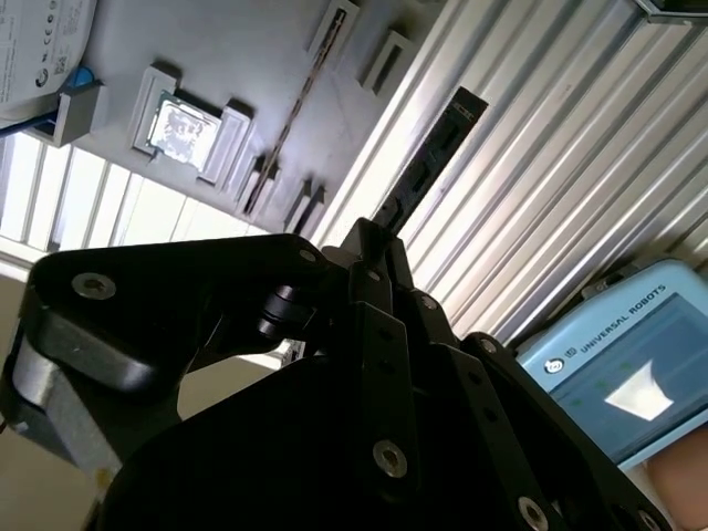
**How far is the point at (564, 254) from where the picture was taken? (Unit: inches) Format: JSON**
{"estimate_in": 13.9}

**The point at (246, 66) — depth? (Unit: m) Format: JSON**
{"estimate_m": 0.261}

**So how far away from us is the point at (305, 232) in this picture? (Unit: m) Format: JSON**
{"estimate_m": 0.323}

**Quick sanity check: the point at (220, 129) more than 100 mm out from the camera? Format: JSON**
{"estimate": true}

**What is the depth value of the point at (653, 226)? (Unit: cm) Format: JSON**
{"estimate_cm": 34.4}

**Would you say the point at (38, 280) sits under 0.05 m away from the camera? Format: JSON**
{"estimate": false}

